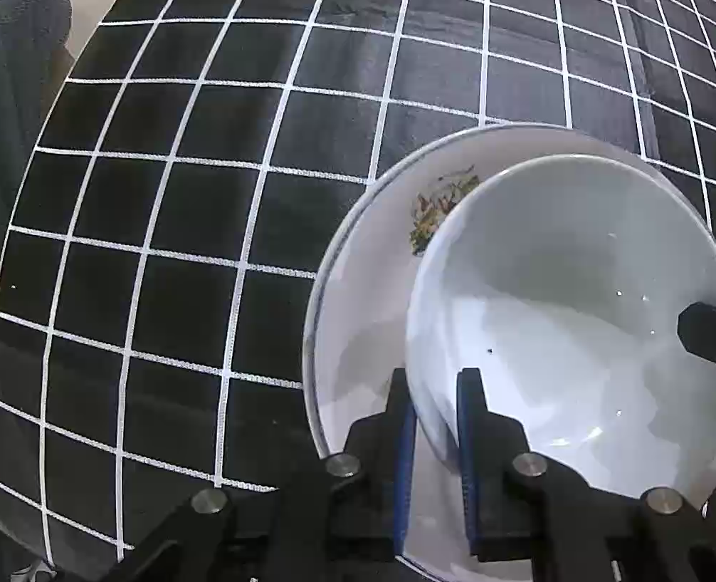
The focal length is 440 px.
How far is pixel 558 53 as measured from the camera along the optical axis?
224mm

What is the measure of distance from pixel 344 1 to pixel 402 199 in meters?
0.17

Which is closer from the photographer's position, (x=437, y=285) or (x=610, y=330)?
(x=437, y=285)

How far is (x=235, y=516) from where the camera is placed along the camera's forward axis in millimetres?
72

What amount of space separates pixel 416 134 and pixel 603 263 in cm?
11.4

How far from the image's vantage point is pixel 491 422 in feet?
0.30

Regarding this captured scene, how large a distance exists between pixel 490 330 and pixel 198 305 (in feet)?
0.42

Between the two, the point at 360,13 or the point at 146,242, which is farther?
the point at 360,13

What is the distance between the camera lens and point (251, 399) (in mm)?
184

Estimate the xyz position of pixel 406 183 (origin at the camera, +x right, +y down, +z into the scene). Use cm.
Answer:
(1.6, -3.7, 14.9)

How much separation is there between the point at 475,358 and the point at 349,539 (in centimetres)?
9.2

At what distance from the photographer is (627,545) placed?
5.7 centimetres

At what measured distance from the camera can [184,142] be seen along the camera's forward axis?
0.21m

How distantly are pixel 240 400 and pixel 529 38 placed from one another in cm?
26.2

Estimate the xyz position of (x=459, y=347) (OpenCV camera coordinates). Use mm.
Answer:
(33, 19, 140)

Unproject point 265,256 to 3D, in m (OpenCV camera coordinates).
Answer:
(-0.043, -0.015, 0.196)

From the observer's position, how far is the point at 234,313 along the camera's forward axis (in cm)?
19.1

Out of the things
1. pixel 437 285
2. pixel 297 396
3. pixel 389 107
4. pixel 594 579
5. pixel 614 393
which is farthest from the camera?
pixel 389 107

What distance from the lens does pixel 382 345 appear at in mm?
146

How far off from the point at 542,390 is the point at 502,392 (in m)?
0.02

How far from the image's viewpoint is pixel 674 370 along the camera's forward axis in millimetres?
129

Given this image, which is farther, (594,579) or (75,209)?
(75,209)

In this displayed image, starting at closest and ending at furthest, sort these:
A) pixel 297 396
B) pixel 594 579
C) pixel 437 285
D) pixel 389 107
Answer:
pixel 594 579
pixel 437 285
pixel 297 396
pixel 389 107
